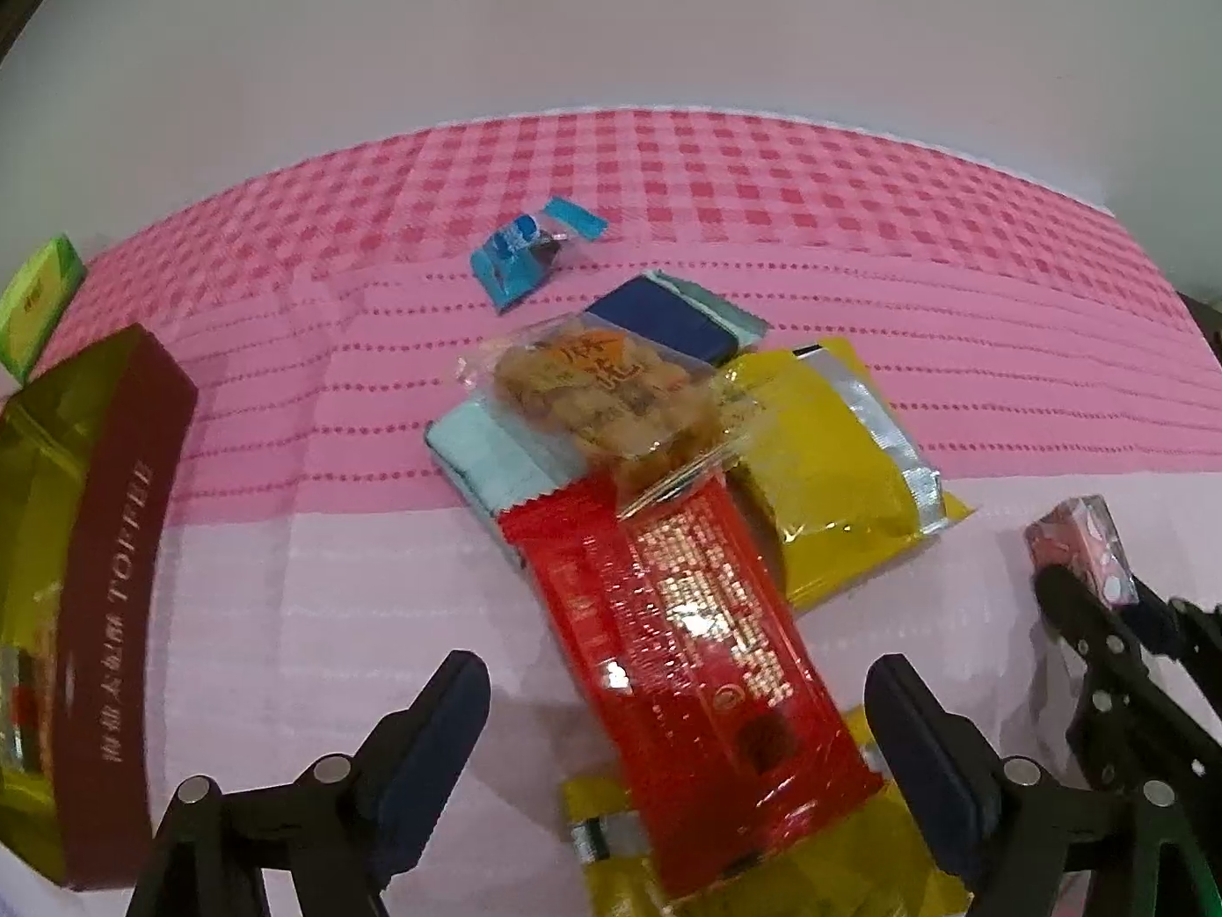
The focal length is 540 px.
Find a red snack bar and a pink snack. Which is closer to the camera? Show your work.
Red snack bar: pixel (691, 671), depth ≈ 12.5 cm
Pink snack: pixel (1082, 543), depth ≈ 15.4 cm
Compare the depths: 12.5 < 15.4
Closer to the camera: red snack bar
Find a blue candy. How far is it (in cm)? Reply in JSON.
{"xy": [533, 253], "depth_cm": 20.1}
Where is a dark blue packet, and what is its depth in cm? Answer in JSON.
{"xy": [673, 323], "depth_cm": 19.2}
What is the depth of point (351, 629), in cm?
14.9
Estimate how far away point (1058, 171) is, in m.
0.337
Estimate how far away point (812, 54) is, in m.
0.272
